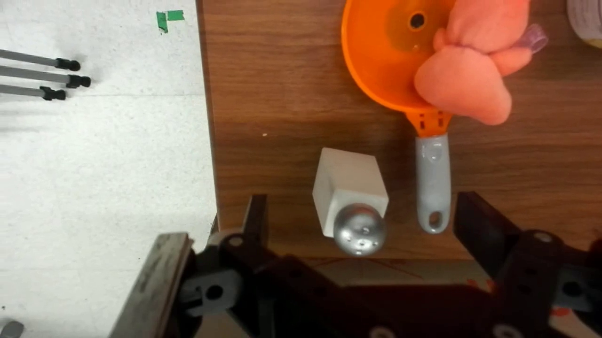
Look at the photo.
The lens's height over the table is 0.220 meters.
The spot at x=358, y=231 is 0.079 meters above the table.
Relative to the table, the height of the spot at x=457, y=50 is 0.043 meters.
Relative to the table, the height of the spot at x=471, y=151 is 0.000 meters.
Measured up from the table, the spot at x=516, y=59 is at 0.047 meters.
